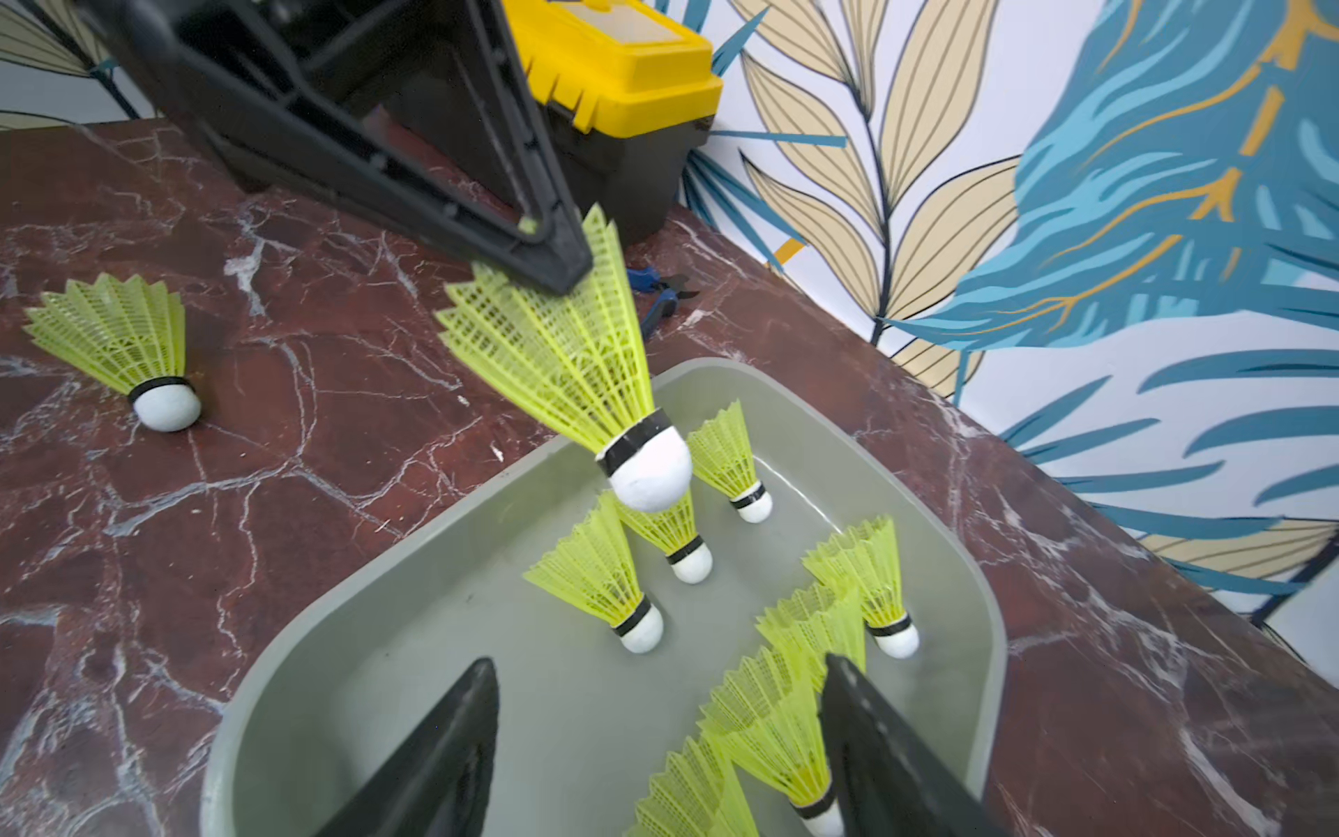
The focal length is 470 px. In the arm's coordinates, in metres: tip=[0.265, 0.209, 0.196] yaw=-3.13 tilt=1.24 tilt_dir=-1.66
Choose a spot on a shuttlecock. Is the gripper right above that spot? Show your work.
Shuttlecock: at (775, 732)
Spot straight below the gripper: (549, 798)
Error right in the picture ≈ 0.096 m
Error up in the picture ≈ 0.022 m
Picture right, in the arm's axes = (cos(yaw), sin(yaw)) = (cos(-3.13), sin(-3.13)) = (-1.000, -0.012)
Picture up, in the arm's axes = (-sin(yaw), cos(yaw)) = (0.012, -1.000)
Move = error right * picture right + error up * picture up = 0.096 * (-1.000, -0.012) + 0.022 * (0.012, -1.000) = (-0.096, -0.023) m
New position = tip + move = (0.265, 0.209) + (-0.096, -0.023) = (0.169, 0.186) m
Distance to move = sqrt((-0.096)^2 + (-0.023)^2) = 0.099 m
Lined up (within 0.02 m)? 0.099 >= 0.02, so no
